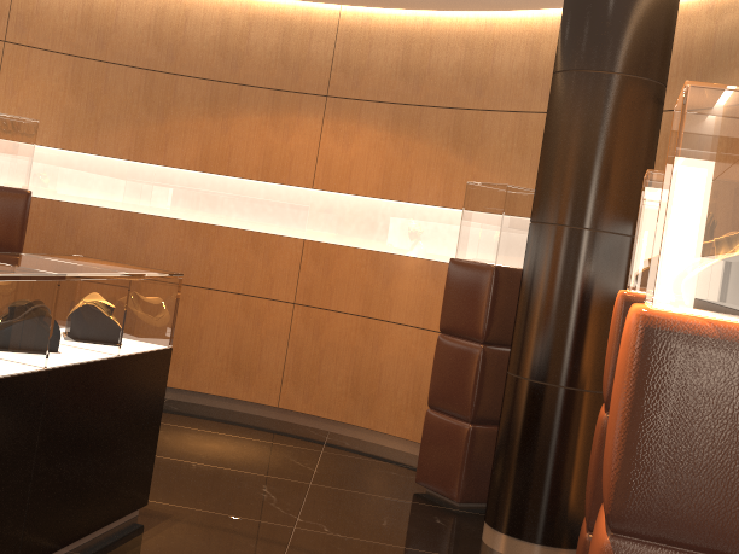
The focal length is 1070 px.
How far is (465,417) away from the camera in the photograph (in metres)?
6.66

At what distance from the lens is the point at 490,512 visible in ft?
19.6

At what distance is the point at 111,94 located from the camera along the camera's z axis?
8.36 metres

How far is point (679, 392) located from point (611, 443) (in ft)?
0.62

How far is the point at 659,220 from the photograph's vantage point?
2.58 metres

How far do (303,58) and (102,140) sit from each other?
5.70 feet

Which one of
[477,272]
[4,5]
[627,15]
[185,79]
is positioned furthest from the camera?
[185,79]

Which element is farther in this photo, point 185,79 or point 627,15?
point 185,79

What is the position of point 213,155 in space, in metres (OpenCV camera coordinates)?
(-1.26, -0.98, 8.52)

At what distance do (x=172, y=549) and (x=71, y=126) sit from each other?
4385 mm

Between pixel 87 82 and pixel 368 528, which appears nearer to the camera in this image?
pixel 368 528

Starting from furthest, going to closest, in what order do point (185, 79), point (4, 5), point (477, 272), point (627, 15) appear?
point (185, 79) → point (4, 5) → point (477, 272) → point (627, 15)

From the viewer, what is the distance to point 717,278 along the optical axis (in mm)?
2336

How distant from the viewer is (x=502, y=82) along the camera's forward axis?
306 inches

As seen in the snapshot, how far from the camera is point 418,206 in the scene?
8.12m

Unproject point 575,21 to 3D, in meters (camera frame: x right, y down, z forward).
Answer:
(1.11, -1.38, 5.78)

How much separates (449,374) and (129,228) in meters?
3.11

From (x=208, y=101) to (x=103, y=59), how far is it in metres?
0.90

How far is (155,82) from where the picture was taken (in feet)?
27.7

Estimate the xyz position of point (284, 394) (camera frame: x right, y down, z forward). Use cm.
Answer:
(-67, 92, 849)

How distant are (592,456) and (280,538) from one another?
1729 millimetres

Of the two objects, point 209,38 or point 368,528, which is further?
point 209,38

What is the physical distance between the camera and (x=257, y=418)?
8.48 meters
